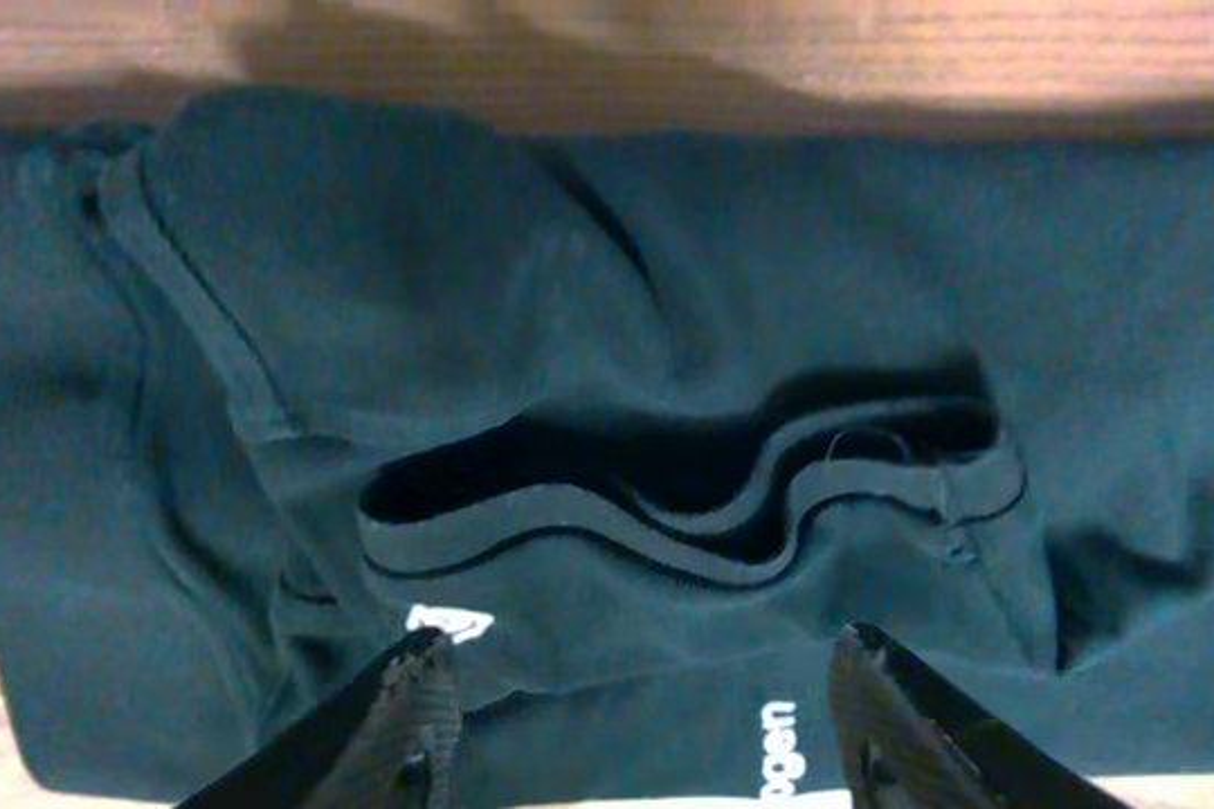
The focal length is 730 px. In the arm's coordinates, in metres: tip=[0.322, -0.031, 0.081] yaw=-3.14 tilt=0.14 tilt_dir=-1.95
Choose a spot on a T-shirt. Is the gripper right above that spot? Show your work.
T-shirt: pixel (644, 403)
Where the gripper would land: (625, 456)
Error right in the picture ≈ 0.004 m
Error up in the picture ≈ 0.013 m
Picture right, in the arm's axes = (cos(yaw), sin(yaw)) = (cos(-3.14), sin(-3.14)) = (-1.000, -0.002)
Picture up, in the arm's axes = (-sin(yaw), cos(yaw)) = (0.002, -1.000)
Move = error right × picture right + error up × picture up = 0.004 × (-1.000, -0.002) + 0.013 × (0.002, -1.000) = (-0.004, -0.013) m
Target = tip + move = (0.322, -0.031) + (-0.004, -0.013) = (0.318, -0.044) m
Distance to move = √((-0.004)² + (-0.013)²) = 0.014 m
Lined up (within 0.02 m)? 0.014 < 0.02, so yes
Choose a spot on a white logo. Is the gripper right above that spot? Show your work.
White logo: pixel (783, 765)
Where the gripper would land: (625, 456)
Error right in the picture ≈ 0.047 m
Error up in the picture ≈ -0.104 m
Picture right, in the arm's axes = (cos(yaw), sin(yaw)) = (cos(-3.14), sin(-3.14)) = (-1.000, -0.002)
Picture up, in the arm's axes = (-sin(yaw), cos(yaw)) = (0.002, -1.000)
Move = error right × picture right + error up × picture up = 0.047 × (-1.000, -0.002) + (-0.104) × (0.002, -1.000) = (-0.047, 0.104) m
Target = tip + move = (0.322, -0.031) + (-0.047, 0.104) = (0.275, 0.073) m
Distance to move = √((-0.047)² + 0.104²) = 0.114 m
Lined up (within 0.02 m)? 0.114 ≥ 0.02, so no
